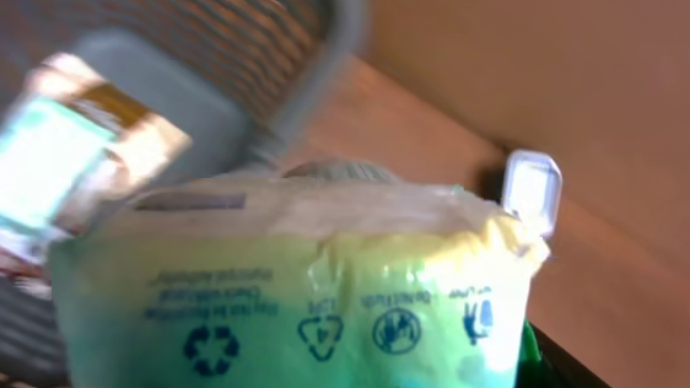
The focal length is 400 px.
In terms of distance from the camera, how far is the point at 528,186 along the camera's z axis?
579mm

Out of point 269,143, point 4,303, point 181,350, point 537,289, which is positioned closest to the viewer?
point 181,350

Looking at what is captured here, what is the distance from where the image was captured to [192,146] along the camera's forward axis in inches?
19.15

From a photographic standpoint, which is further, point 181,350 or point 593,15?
point 593,15

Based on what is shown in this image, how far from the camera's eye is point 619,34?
0.44 metres

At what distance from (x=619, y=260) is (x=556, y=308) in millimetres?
184

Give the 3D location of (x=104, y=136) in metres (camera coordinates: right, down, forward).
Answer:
(-0.262, -0.062, 0.436)

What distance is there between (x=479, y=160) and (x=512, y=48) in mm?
199

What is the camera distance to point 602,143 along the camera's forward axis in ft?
1.91

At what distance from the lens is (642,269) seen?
0.73 m

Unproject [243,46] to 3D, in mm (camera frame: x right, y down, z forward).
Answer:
(-99, -144, 391)

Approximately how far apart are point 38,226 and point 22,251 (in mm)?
27

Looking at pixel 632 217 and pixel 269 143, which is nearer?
pixel 269 143

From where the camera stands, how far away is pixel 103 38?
0.46 meters

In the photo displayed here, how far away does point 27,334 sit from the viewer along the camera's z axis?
1.303 ft

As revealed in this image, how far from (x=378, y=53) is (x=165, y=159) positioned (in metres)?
0.35

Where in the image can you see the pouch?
[298, 290]

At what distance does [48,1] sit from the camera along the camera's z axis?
0.40m
